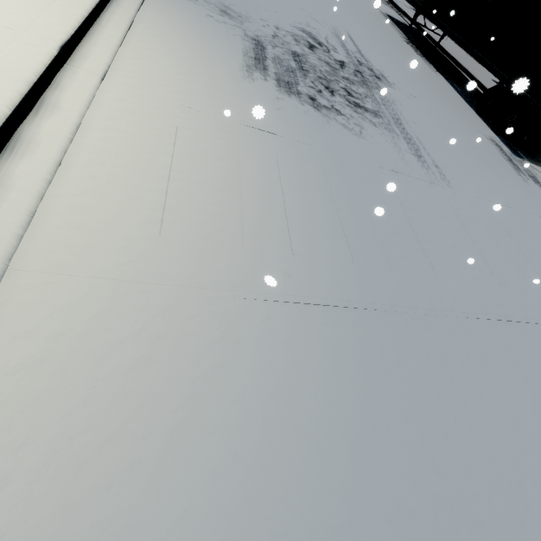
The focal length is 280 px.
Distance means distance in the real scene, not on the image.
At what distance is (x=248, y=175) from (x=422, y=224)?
117 inches

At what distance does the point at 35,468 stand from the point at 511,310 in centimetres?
549

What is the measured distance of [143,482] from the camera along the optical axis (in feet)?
5.46

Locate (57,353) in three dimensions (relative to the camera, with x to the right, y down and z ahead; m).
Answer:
(-1.42, 0.55, 1.85)

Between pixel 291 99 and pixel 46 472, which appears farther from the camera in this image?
pixel 291 99

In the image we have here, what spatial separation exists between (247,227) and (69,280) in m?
1.70

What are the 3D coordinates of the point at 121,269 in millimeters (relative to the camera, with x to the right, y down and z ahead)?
(-1248, -12, 2318)

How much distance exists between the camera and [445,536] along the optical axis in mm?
2092

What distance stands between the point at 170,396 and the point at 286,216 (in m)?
2.33

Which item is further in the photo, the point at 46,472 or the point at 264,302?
the point at 264,302

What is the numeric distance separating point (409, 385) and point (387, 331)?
551 mm

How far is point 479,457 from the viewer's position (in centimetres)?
255

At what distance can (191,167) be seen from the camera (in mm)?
3299

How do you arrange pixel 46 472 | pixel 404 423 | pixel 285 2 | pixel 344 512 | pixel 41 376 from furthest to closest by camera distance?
pixel 285 2
pixel 404 423
pixel 344 512
pixel 41 376
pixel 46 472

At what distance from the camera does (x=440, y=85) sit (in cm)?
1129

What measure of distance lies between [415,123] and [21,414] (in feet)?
30.2

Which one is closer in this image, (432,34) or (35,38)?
(35,38)

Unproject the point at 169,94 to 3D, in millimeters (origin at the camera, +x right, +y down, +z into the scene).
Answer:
(-1449, -2531, 3964)

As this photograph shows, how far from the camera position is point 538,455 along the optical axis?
2.81 meters

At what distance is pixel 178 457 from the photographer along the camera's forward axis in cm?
178

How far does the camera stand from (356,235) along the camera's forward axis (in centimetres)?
373

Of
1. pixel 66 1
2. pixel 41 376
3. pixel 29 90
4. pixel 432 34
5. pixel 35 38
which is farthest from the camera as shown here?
pixel 432 34

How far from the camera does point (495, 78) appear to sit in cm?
1757
